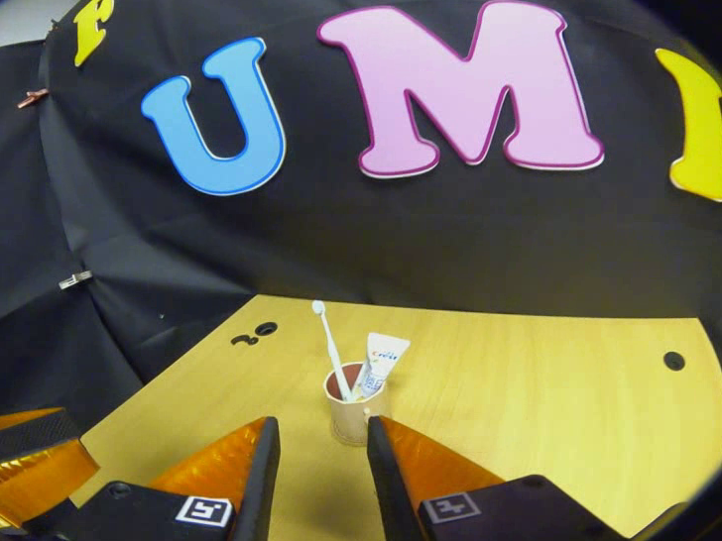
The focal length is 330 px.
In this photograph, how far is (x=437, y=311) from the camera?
632 mm

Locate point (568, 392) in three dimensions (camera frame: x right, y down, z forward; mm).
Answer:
(311, 194, 363)

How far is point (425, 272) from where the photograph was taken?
57.7cm

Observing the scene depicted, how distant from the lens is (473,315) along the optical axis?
1.951 feet

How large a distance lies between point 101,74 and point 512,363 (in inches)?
43.06

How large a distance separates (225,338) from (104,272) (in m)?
0.483

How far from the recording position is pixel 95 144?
56.3cm

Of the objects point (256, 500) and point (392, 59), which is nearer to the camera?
point (256, 500)

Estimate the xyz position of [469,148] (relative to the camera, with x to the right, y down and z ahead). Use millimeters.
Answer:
(158, -194, 406)

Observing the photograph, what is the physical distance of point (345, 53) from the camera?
358 millimetres

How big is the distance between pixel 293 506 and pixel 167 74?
817 millimetres

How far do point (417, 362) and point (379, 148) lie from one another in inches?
15.31

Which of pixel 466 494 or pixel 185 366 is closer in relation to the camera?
pixel 466 494

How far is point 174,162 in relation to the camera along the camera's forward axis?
1.818 ft

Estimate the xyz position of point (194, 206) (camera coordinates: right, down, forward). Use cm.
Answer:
(-36.0, -16.4, 62.4)

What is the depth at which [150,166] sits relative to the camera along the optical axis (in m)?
0.575

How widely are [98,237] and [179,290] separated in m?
0.320

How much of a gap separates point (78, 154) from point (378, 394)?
1.002 meters

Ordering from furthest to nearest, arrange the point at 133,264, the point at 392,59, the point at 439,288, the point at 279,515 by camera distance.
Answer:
the point at 133,264
the point at 439,288
the point at 392,59
the point at 279,515

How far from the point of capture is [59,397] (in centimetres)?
62.1

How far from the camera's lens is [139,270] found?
75.3 centimetres

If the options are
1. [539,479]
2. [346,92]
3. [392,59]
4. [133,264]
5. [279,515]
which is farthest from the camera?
[133,264]
